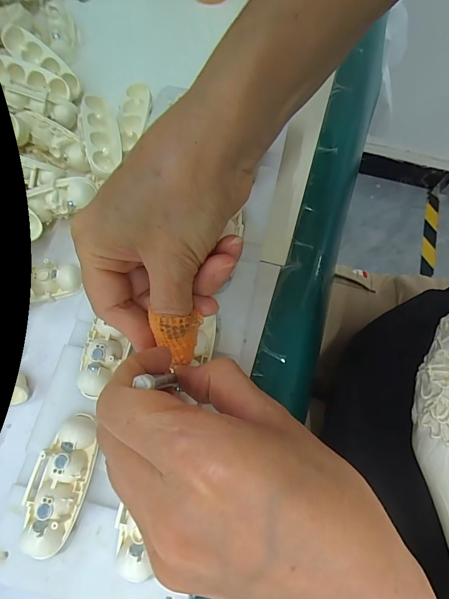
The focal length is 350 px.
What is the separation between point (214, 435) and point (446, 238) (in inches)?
52.56

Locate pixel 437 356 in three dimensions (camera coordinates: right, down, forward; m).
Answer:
(0.124, 0.033, 0.203)

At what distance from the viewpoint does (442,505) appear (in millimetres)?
180

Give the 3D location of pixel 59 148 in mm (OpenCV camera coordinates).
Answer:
(-113, -104, 239)

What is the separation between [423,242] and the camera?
1177mm

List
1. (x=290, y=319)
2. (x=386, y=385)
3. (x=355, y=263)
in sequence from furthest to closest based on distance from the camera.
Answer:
1. (x=355, y=263)
2. (x=386, y=385)
3. (x=290, y=319)

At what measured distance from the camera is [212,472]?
9.6 cm

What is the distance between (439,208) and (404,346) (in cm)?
109.2

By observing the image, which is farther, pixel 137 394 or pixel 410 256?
pixel 410 256

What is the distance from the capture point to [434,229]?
120.9 cm

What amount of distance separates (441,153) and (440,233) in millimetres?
253

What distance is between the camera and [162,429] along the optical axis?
0.341ft

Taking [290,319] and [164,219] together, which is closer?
[164,219]

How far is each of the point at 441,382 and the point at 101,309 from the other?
191 millimetres

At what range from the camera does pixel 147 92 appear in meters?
0.260

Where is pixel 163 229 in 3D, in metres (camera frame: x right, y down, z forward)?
(-0.025, -0.028, 0.140)

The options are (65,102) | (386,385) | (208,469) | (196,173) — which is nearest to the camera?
(208,469)

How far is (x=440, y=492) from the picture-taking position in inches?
7.19

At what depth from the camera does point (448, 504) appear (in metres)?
0.179

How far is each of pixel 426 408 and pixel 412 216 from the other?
1.208 meters

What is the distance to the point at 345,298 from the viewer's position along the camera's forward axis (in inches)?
15.28

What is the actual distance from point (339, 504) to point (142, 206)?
12.3cm
